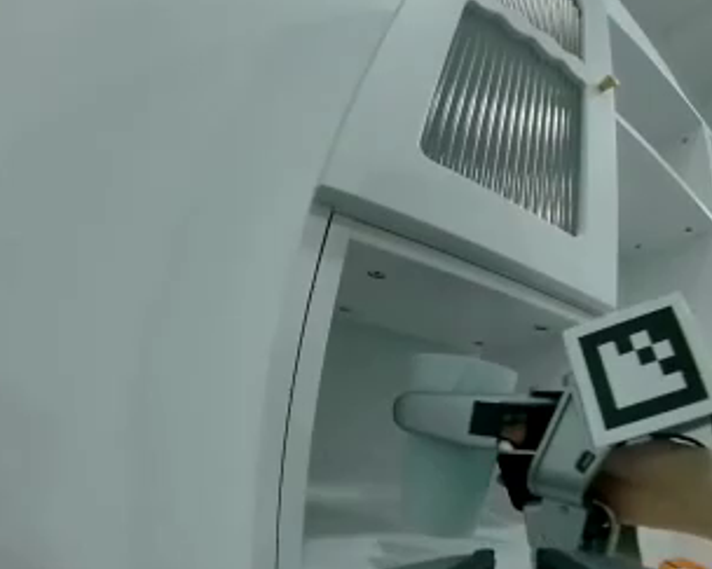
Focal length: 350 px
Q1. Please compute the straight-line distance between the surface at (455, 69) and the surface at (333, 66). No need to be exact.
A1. Roughly 11 cm in a straight line.

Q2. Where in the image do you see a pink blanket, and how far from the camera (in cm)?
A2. This image doesn't seem to have a pink blanket in it.

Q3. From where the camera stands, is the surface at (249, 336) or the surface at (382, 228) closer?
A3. The surface at (249, 336) is in front.

